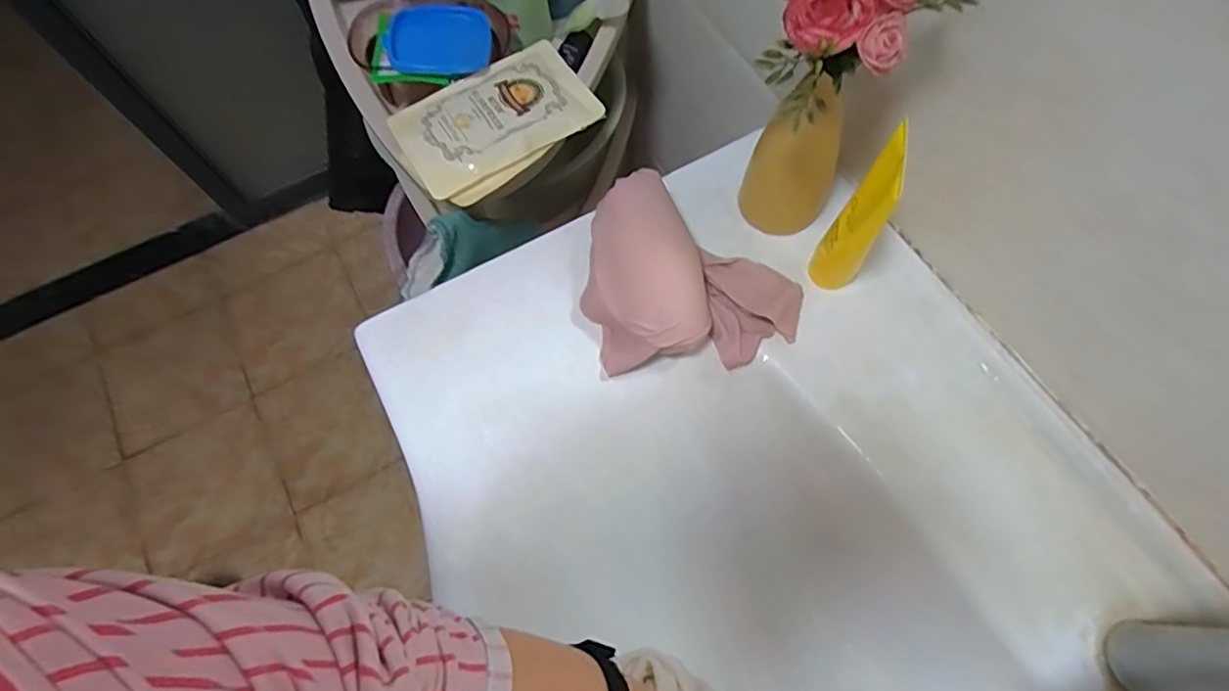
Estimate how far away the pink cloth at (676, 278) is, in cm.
49.4
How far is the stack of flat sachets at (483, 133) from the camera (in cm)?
55.6
